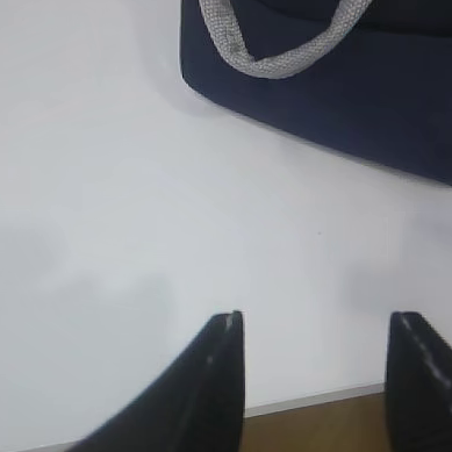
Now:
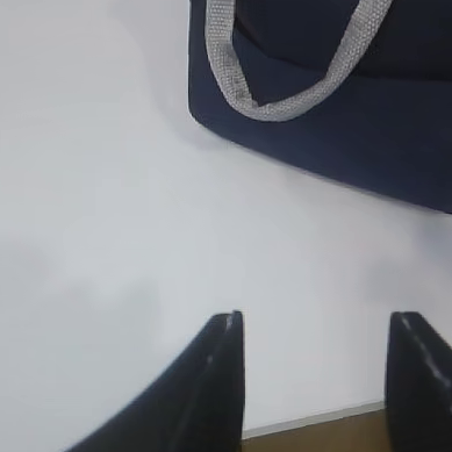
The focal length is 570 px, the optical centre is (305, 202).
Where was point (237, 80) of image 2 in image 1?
[232, 33]
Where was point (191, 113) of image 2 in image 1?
[184, 77]
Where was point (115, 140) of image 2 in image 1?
[101, 102]
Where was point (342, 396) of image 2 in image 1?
[338, 377]
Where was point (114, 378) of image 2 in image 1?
[93, 353]
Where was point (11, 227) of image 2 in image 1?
out of view
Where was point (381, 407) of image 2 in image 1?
[381, 389]
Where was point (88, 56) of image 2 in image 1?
[75, 14]
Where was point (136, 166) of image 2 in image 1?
[123, 130]
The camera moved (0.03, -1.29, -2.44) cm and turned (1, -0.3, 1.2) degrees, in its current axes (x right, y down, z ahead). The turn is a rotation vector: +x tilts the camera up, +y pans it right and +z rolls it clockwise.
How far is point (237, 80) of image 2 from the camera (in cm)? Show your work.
Same point in image 1: (232, 33)
Lens distortion: small
Corrected for the turn = (232, 33) rotated by (-1, 0.3, -1.2) degrees = (232, 45)
Parallax in y = 45 − 80 = -35 px
Pixels from centre = 45 − 202 = -157 px
Depth = (focal length × move down − pixels from centre × move ahead) / parallax = (570 × (-1.29) − (-157) × (-2.44)) / (-35) = (-735.3 − 383.08) / (-35) = -1118.38 / (-35) = 32.0 cm
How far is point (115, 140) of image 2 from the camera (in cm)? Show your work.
Same point in image 1: (101, 102)
Lens distortion: small
Corrected for the turn = (101, 102) rotated by (-1, 0.3, -1.2) degrees = (103, 117)
Parallax in y = 117 − 140 = -23 px
Pixels from centre = 117 − 202 = -85 px
Depth = (focal length × move down − pixels from centre × move ahead) / parallax = (570 × (-1.29) − (-85) × (-2.44)) / (-23) = (-735.3 − 207.4) / (-23) = -942.7 / (-23) = 41.0 cm
